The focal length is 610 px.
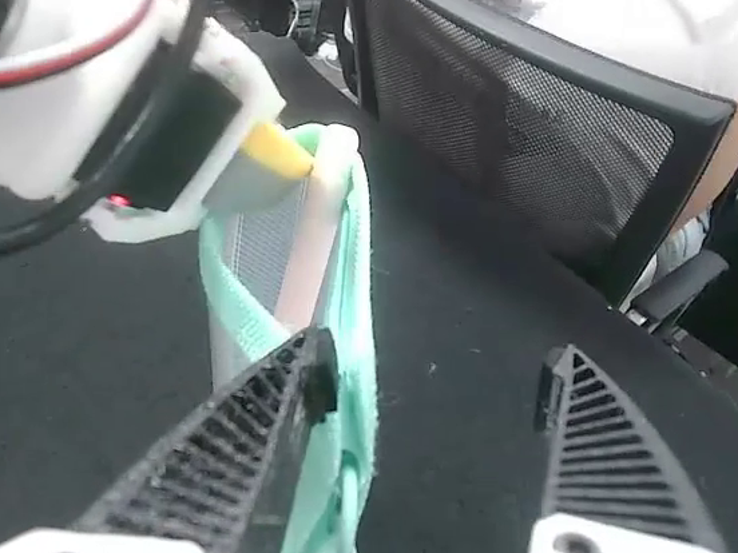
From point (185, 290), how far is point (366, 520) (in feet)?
0.536

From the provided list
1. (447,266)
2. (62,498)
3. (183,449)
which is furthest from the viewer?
(447,266)

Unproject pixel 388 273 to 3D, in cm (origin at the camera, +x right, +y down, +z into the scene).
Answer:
(1.3, -0.2, 40.2)

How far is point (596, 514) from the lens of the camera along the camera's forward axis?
0.271ft

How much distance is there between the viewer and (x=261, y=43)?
54.4cm

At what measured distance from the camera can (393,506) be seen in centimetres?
30.7

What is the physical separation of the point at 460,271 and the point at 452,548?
18.0 centimetres

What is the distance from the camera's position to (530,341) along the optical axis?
1.291ft

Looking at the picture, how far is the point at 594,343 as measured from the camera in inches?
15.96

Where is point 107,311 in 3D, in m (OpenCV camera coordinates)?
(-0.144, 0.019, 0.336)

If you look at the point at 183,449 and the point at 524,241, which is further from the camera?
the point at 524,241

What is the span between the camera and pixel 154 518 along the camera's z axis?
0.083 metres

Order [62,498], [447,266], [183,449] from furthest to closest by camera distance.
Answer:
1. [447,266]
2. [62,498]
3. [183,449]

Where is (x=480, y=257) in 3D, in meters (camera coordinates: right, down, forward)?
(0.079, -0.014, 0.431)

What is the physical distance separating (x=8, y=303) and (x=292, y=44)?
0.346m

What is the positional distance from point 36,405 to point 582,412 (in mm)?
280

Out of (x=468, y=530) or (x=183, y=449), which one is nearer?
(x=183, y=449)

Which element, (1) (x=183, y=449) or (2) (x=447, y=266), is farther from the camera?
(2) (x=447, y=266)

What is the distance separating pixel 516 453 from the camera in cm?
34.2

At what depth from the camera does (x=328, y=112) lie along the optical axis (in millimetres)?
500

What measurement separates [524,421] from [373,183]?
0.663ft

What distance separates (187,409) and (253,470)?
0.234m

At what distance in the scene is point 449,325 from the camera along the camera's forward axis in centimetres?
38.6
